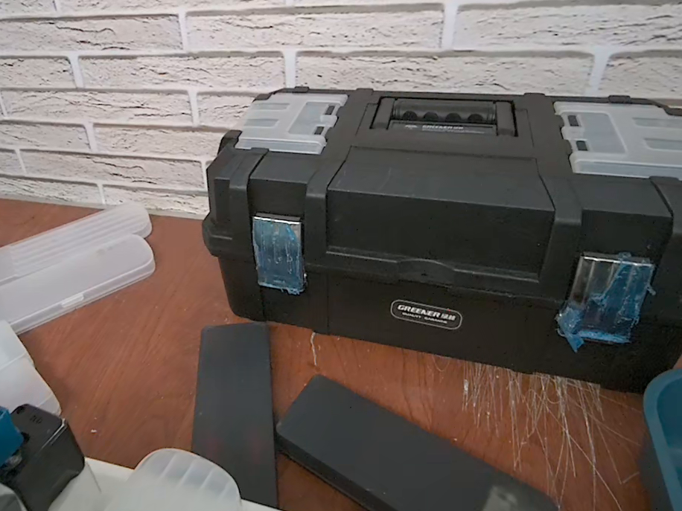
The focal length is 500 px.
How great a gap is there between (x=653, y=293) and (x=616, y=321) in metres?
0.032

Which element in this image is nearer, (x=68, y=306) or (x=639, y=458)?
(x=639, y=458)

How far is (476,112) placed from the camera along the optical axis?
50.3 cm

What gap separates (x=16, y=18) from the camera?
613 millimetres

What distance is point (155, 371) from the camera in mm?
479

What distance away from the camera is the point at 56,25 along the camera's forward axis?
61.0 centimetres

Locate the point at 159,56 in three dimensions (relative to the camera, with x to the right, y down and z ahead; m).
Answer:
(-0.238, -0.242, 0.613)

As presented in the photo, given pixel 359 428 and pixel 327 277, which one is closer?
pixel 359 428

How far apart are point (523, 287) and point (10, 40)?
71.0 centimetres

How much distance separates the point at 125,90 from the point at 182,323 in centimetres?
32.7

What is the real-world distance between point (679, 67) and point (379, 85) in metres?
0.285

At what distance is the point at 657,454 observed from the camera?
1.172ft

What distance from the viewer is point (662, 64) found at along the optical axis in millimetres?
541

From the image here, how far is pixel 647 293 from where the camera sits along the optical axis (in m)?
0.405

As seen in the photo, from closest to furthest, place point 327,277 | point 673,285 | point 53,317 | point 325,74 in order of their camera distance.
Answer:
point 673,285, point 327,277, point 53,317, point 325,74

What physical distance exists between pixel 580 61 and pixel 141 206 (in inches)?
23.32

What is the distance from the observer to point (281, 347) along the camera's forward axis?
507 millimetres

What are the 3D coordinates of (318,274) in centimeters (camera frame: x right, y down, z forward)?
(-2.5, 1.6, 46.3)

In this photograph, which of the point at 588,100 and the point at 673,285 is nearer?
the point at 673,285

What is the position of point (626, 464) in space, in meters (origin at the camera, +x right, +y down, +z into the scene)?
(0.212, 0.148, 0.432)

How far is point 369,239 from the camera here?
432 millimetres

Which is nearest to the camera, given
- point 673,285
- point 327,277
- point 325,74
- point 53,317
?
point 673,285

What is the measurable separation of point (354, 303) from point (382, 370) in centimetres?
6.6
